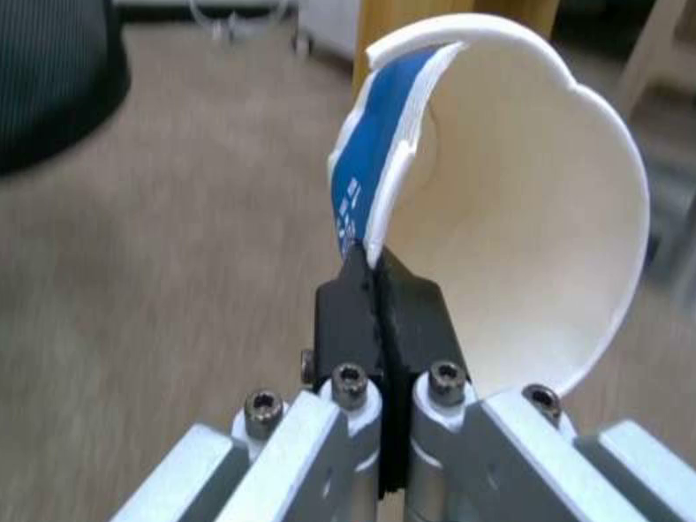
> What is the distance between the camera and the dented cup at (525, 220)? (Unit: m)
0.198m or so.
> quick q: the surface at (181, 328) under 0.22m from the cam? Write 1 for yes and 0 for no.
0
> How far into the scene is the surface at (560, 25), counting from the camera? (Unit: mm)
The camera is 1992mm from the surface at (560, 25).
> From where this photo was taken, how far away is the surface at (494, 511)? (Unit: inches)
It's 3.0in away.
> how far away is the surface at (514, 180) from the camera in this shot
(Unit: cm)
19.5cm from the camera.
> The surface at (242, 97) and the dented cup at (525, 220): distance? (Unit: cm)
Roughly 88.5cm in a straight line.
